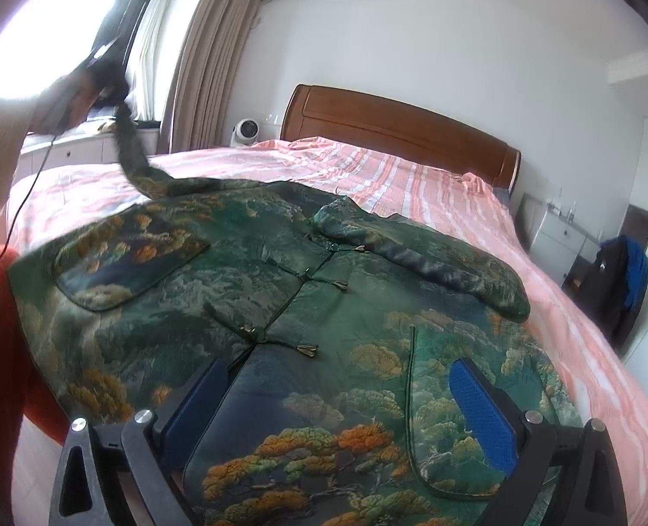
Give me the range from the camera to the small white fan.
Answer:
201.4 cm
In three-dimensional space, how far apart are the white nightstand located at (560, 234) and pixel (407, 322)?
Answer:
199.7 cm
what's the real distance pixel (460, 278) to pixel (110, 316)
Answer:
37.0 cm
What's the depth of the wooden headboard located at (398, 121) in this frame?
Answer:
168.1 cm
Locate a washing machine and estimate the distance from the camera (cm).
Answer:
Not visible
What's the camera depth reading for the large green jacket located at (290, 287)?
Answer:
24.3 cm
